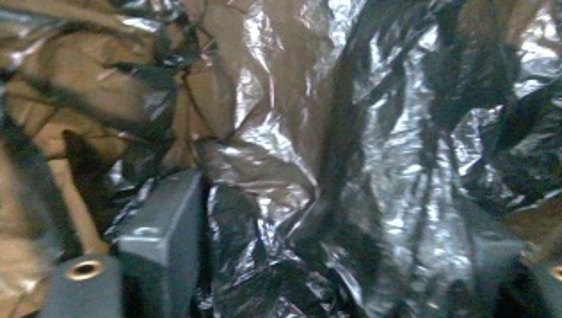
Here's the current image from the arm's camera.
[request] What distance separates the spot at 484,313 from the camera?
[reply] Somewhere near 6.8 cm.
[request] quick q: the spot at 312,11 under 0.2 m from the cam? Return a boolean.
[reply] true
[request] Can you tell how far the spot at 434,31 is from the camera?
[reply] The camera is 8.4 cm from the spot at 434,31.
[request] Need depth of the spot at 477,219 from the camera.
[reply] It's roughly 7.2 cm from the lens.
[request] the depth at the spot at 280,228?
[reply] Maybe 8.2 cm.
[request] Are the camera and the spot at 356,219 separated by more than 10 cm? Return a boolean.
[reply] false
